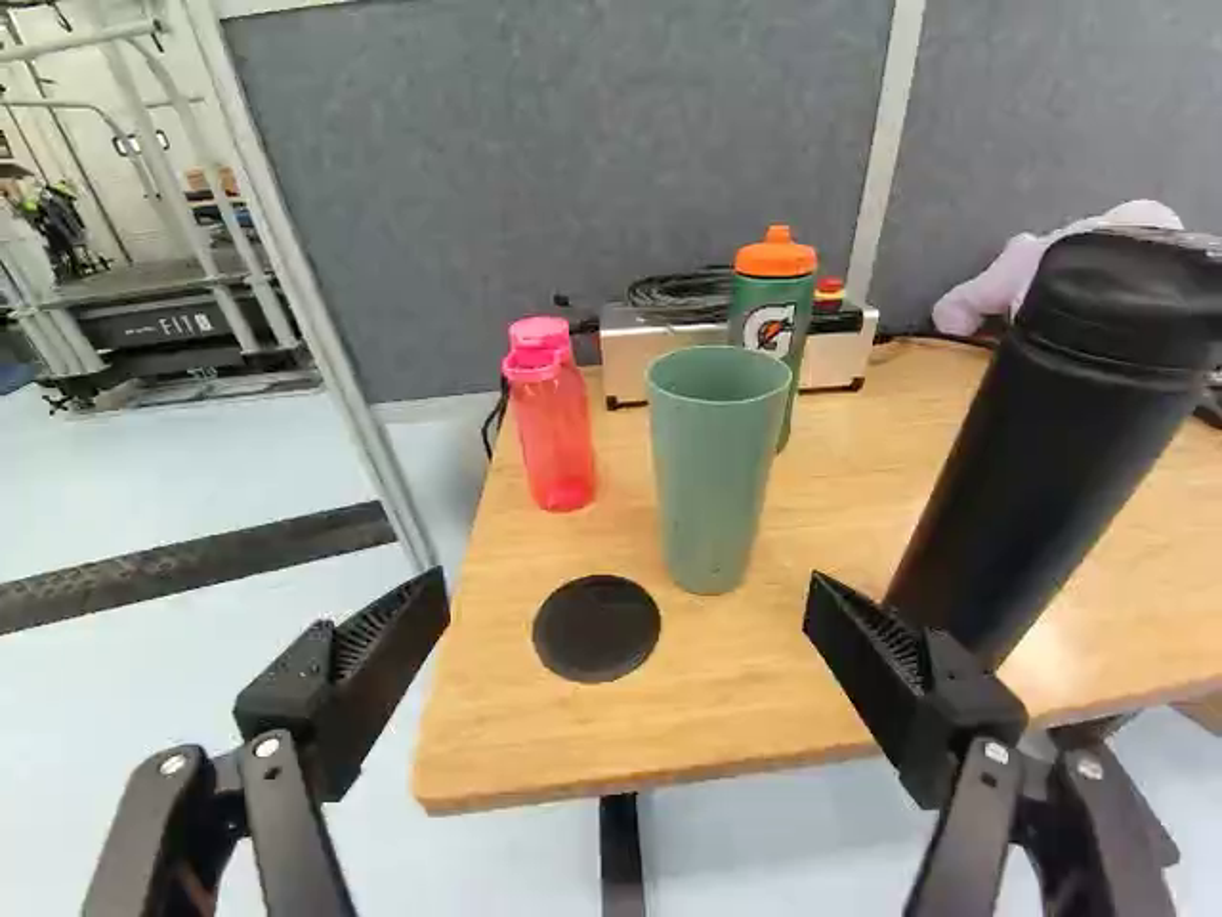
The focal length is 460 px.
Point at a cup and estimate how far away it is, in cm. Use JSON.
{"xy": [736, 430], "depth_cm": 26.0}
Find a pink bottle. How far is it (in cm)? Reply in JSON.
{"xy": [548, 402], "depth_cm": 37.9}
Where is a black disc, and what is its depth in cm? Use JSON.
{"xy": [600, 621], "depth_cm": 33.2}
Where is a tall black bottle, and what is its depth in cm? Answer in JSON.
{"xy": [1100, 363], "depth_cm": 16.6}
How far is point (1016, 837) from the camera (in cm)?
10.0
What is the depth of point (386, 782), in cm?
87.7
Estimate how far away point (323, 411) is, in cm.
223.7
